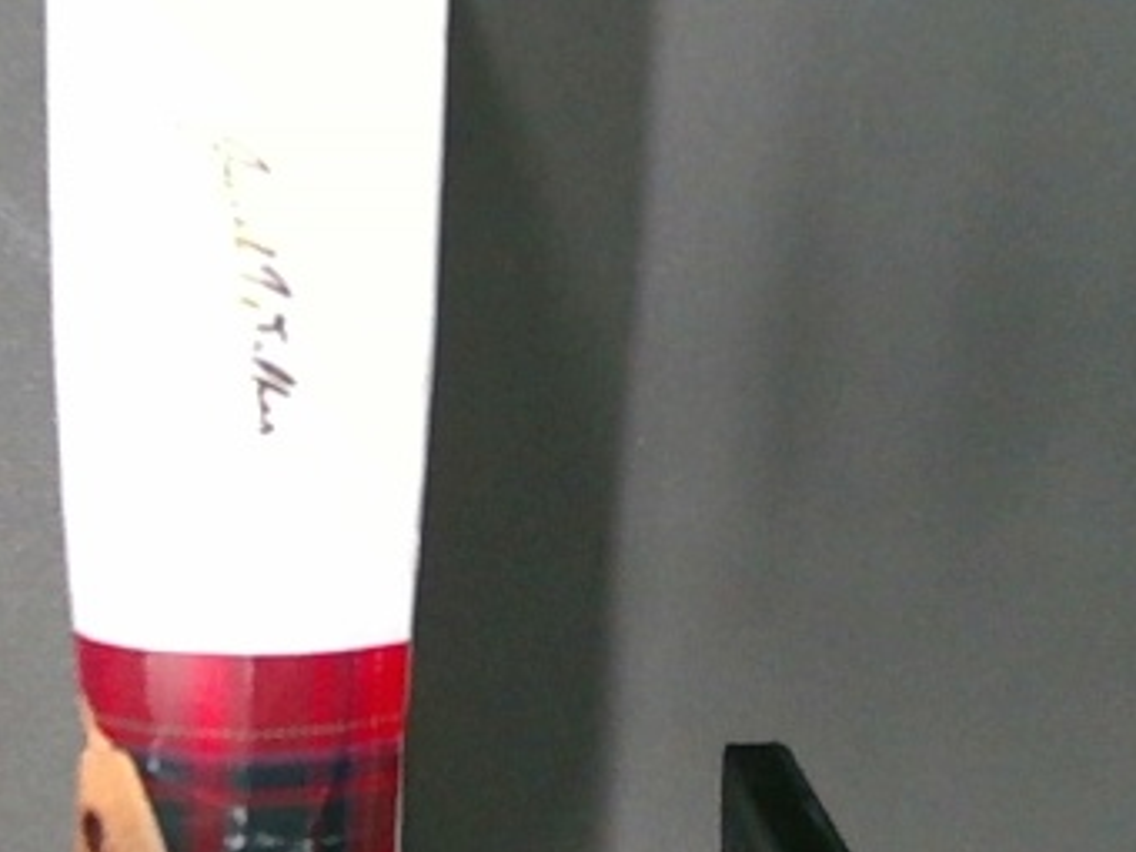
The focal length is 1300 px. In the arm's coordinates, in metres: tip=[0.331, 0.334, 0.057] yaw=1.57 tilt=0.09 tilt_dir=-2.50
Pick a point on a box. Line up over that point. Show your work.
Box: at (245, 185)
Spot straight below the gripper: (335, 749)
Offset right in the image ≈ -0.003 m
Offset up in the image ≈ 0.070 m
Image right, in the arm's axes = (cos(yaw), sin(yaw)) = (cos(1.57), sin(1.57)) = (0.001, 1.000)
Image up, in the arm's axes = (-sin(yaw), cos(yaw)) = (-1.000, 0.001)
Move = offset right × image right + offset up × image up = -0.003 × (0.001, 1.000) + 0.070 × (-1.000, 0.001) = (-0.070, -0.003) m
Target = tip + move = (0.331, 0.334) + (-0.070, -0.003) = (0.261, 0.331) m
Distance to move = √((-0.070)² + (-0.003)²) = 0.070 m
Lined up before the move (within 0.02 m)? 0.070 ≥ 0.02, so no
